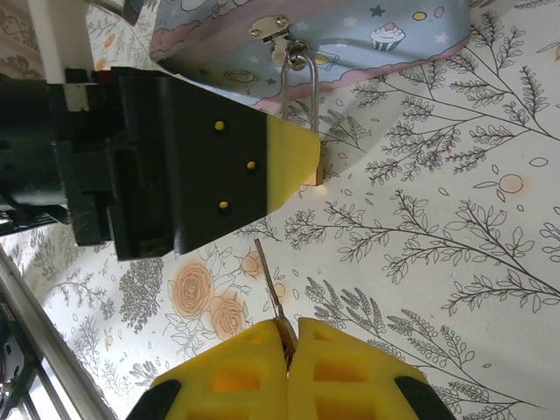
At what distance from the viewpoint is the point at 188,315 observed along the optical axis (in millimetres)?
239

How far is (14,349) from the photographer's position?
1.155 ft

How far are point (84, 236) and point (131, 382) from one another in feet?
0.587

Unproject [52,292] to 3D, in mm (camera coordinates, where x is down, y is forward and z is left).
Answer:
(87, 355, 241)

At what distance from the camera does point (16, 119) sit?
12.8 centimetres

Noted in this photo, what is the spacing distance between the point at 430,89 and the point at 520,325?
12.2cm

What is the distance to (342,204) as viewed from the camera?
0.195 m

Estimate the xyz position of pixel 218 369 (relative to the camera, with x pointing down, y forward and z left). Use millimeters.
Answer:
(33, 70, 13)

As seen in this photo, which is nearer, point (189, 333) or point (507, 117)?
point (507, 117)

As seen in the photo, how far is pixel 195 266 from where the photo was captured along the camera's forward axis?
9.76 inches

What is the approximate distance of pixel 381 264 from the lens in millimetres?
174

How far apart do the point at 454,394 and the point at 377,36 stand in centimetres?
17.0

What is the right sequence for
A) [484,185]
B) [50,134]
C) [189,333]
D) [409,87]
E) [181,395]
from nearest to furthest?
[181,395]
[50,134]
[484,185]
[409,87]
[189,333]

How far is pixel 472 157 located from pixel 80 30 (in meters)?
0.176

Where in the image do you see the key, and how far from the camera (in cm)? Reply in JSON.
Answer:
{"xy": [269, 274], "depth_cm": 20.6}

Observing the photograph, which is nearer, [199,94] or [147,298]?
[199,94]

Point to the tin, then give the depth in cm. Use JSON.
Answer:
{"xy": [385, 26], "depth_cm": 16.5}

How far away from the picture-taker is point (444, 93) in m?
0.179

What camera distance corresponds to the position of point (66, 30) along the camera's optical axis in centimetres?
12.1
